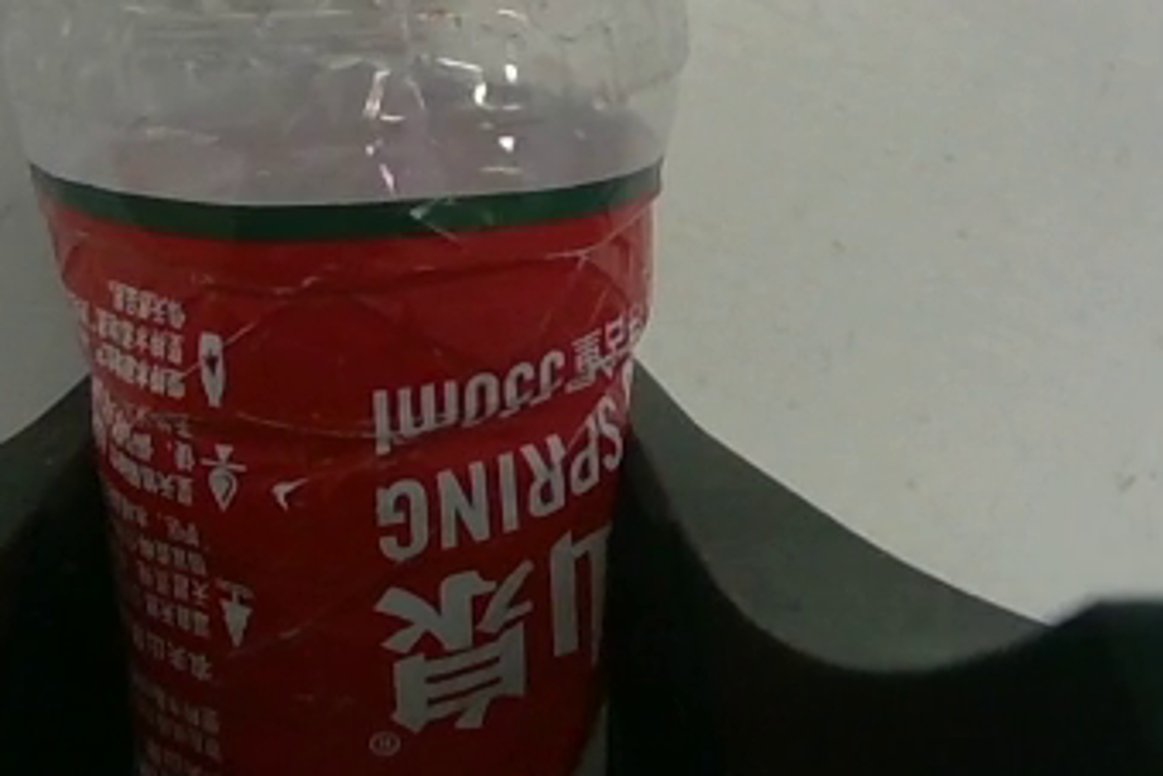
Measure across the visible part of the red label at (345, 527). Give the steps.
True span ≈ 3.4 cm
Edge pixels: (114, 530), (607, 525)
Span in the image = √((607 − 114)² + (530 − 525)²) = 493 px
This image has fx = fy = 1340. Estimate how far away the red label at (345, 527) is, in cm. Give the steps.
Depth = focal length × true span / span in the image = 1340 × 3.4 / 493 = 9.2 cm
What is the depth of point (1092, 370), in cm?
20.9
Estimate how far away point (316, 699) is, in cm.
9.5
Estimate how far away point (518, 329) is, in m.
0.10
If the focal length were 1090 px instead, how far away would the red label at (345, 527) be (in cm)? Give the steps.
Depth = focal length × true span / span in the image = 1090 × 3.4 / 493 = 7.5 cm
